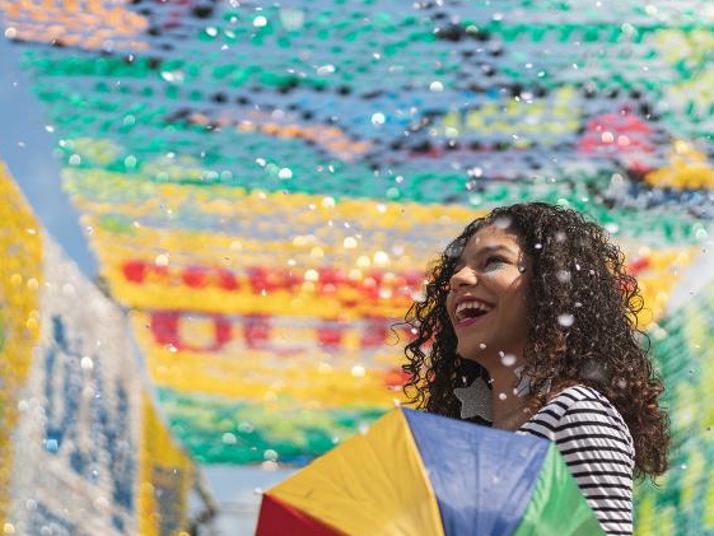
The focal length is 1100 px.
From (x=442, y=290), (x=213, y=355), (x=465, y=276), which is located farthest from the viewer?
(x=213, y=355)

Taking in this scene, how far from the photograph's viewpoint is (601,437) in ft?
4.56

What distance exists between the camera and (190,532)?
5519 millimetres

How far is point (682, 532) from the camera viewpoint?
500 cm

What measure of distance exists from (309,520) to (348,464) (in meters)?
0.08

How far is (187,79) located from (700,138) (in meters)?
2.08

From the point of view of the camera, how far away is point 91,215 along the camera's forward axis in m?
4.76

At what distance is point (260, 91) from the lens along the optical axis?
451 cm

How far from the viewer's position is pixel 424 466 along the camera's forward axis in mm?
1175

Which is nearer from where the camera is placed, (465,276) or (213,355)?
(465,276)

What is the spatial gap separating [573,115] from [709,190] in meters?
0.64

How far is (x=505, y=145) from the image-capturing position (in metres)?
4.54

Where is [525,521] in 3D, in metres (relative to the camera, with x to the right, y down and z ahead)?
(0.17, 0.26, 1.14)

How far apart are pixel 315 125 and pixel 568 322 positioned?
3028 mm

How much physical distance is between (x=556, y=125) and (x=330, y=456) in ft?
11.3

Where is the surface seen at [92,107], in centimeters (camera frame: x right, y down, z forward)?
(-108, -66, 456)

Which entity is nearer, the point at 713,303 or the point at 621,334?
the point at 621,334

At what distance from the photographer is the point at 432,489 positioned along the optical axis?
116cm

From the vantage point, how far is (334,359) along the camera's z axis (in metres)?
5.19

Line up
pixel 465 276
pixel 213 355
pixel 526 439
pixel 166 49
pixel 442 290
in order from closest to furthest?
pixel 526 439
pixel 465 276
pixel 442 290
pixel 166 49
pixel 213 355

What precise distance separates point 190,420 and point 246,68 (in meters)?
1.87

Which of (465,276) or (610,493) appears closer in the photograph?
(610,493)

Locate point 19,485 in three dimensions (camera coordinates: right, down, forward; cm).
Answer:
(-148, 96, 493)
